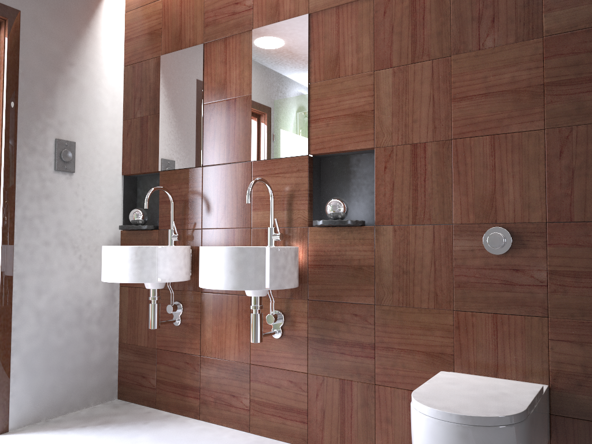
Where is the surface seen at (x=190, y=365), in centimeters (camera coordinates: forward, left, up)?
(260, 53, -73)

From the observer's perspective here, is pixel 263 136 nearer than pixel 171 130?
Yes

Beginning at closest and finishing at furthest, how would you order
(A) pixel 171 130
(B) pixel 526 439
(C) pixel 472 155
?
(B) pixel 526 439 < (C) pixel 472 155 < (A) pixel 171 130

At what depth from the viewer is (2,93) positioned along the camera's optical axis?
7.94ft

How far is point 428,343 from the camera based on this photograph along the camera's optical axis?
6.36 ft

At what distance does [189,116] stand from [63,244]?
92cm

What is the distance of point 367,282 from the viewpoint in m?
2.08

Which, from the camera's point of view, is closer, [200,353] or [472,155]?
[472,155]

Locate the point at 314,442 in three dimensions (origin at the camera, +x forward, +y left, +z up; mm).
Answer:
(2190, -80, -942)

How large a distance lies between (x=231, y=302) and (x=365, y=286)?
72 cm

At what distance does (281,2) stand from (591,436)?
6.93ft

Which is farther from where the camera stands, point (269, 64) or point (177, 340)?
point (177, 340)

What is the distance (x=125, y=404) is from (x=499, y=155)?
89.7 inches

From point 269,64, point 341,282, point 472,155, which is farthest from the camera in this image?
point 269,64

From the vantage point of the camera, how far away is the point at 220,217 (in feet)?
8.30

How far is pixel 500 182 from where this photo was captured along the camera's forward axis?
181cm

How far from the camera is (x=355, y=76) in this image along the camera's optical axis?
84.9 inches

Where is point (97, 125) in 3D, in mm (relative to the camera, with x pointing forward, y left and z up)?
(2822, 1093, 530)

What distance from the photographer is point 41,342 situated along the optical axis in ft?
8.30

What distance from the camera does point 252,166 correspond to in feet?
7.98

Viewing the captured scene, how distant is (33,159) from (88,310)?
0.83m

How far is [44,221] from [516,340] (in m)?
2.20

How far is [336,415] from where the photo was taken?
84.1 inches
